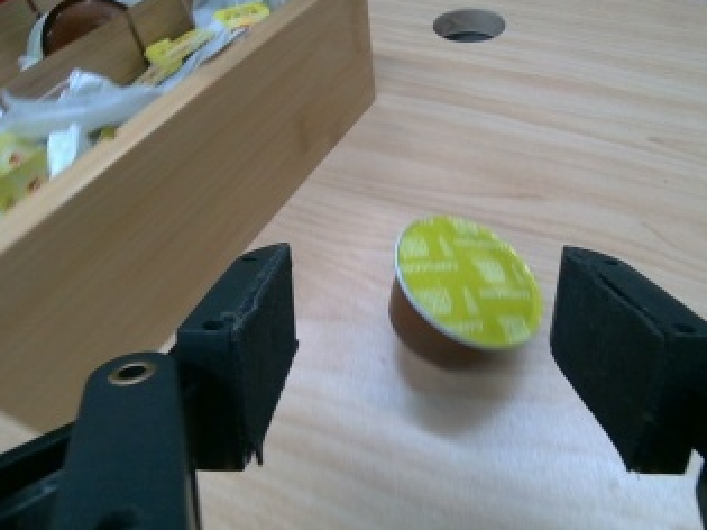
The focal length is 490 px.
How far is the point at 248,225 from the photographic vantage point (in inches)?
8.66

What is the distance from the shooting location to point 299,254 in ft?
0.718

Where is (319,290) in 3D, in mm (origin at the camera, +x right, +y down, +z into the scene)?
(-14, 11, 205)

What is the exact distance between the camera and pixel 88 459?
54 mm

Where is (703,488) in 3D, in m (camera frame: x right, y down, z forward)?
(0.049, 0.031, 0.064)

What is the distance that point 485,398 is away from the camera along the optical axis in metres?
0.167

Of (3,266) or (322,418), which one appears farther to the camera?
(322,418)

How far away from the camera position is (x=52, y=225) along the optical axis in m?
0.141

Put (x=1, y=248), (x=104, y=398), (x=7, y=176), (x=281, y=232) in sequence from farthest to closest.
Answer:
(x=281, y=232), (x=7, y=176), (x=1, y=248), (x=104, y=398)

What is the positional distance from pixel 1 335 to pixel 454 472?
13.7 centimetres

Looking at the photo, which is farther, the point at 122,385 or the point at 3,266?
the point at 3,266

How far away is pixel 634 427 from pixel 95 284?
15.4 centimetres

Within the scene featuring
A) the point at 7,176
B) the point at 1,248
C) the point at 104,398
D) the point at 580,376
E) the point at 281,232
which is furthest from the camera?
the point at 281,232

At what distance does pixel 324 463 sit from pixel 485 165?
0.525 ft

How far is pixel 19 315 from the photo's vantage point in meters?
0.141

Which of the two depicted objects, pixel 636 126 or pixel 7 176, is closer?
pixel 7 176

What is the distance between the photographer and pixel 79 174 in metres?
0.149

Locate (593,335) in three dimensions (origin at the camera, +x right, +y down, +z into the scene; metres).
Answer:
(0.043, 0.013, 0.085)

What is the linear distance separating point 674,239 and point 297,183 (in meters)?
0.172

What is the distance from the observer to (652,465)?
0.236ft

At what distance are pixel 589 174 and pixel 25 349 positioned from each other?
23.4cm

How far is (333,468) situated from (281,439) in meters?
0.021

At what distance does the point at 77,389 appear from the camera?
0.550ft
